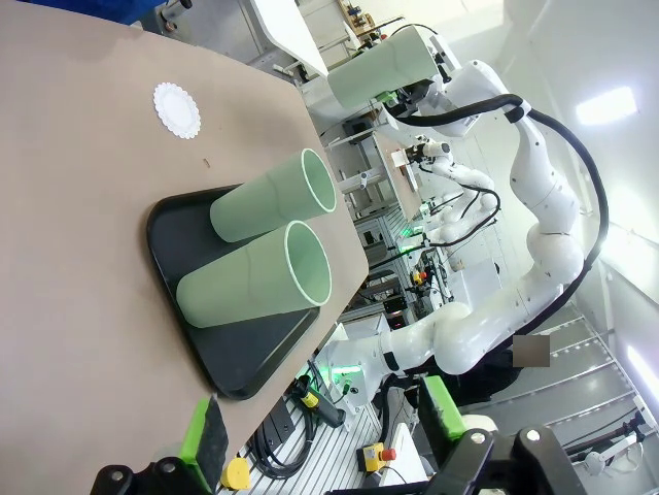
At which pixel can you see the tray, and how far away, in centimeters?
[264,356], 49.1 centimeters

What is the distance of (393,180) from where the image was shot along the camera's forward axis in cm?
209.0

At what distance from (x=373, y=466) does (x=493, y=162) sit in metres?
3.793

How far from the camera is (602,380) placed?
3.032 meters

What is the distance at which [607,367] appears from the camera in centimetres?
312.4

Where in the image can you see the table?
(83, 258)

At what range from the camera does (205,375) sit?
0.390 meters

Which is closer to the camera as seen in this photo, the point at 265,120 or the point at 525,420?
the point at 265,120

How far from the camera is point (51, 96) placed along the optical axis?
10.71 inches

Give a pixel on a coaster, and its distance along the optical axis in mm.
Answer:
[176,109], 451 mm

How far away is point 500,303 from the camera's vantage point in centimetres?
79.9

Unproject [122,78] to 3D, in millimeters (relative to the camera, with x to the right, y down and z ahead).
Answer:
(-251, -209, 365)

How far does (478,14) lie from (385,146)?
237.8 cm

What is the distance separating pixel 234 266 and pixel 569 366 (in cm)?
433.8

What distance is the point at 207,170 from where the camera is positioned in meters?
0.486

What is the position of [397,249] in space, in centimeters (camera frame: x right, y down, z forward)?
(43.2, -2.3, 235.9)

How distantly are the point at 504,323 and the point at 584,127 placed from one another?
3334 mm

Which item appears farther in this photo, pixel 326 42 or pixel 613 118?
pixel 326 42

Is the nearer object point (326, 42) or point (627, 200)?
point (627, 200)

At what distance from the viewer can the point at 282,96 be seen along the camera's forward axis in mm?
784
